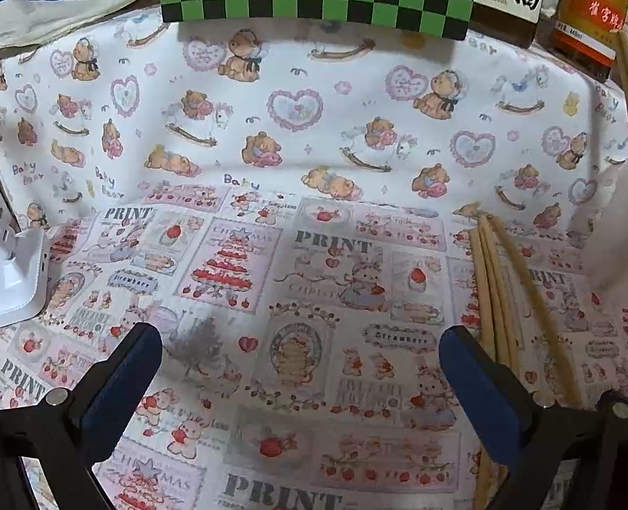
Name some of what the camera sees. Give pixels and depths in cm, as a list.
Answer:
- chopsticks (494, 292): 20.4 cm

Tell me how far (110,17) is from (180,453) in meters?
0.302

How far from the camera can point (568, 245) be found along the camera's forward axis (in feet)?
0.815

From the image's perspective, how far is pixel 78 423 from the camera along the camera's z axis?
56 millimetres

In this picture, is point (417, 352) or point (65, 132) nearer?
point (417, 352)

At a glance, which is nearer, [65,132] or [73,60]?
[73,60]

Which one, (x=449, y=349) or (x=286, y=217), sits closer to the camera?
(x=449, y=349)

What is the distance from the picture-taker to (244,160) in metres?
0.238

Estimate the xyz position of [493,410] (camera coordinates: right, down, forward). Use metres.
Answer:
(0.048, 0.042, 0.072)

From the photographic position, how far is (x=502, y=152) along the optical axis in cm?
21.3

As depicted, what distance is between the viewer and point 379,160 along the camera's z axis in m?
0.233

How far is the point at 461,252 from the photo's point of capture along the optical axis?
234 mm

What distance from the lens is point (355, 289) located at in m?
0.206

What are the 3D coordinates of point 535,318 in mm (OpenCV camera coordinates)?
(158, 48, 196)

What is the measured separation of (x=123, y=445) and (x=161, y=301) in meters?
0.092

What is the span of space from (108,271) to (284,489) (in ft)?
0.596

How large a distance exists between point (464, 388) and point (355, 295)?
0.117 m

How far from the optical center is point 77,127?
0.720ft
